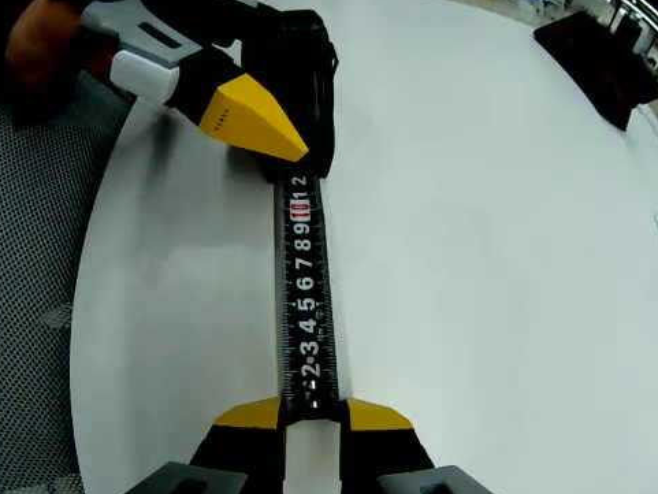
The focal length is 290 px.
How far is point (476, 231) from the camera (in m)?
0.153
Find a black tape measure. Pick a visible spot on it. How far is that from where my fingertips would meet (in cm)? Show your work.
Where the fingertips would meet: pixel (322, 387), depth ≈ 12.5 cm
Black tape measure: pixel (312, 398), depth ≈ 10.6 cm
Forward = object depth - fingertip depth = 10.6 - 12.5 = -1.9 cm
Right of the fingertips ≈ -0.4 cm
Down from the fingertips ≈ -0.4 cm
Total distance = √(forward² + right² + down²) = √((-1.9)² + (-0.4)² + (-0.4)²) = 2.0 cm
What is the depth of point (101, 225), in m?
0.166
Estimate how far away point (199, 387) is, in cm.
12.8
